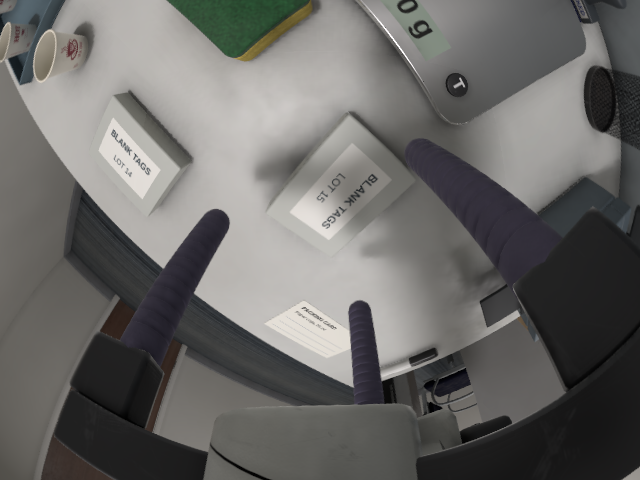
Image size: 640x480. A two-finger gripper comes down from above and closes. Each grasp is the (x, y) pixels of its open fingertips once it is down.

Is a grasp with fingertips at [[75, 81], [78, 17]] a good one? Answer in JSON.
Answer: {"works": true}

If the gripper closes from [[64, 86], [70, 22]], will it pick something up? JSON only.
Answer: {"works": true}

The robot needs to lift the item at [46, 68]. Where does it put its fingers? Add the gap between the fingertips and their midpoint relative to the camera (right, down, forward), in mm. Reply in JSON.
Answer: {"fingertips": [[62, 88], [74, 19]], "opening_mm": 73, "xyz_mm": [-243, -179, 82]}

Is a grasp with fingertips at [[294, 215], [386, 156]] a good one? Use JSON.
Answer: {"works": false, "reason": "too_narrow"}

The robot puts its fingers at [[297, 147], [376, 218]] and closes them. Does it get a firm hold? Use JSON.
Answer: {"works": true}

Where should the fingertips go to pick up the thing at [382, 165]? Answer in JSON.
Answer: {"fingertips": [[293, 151], [376, 219]]}

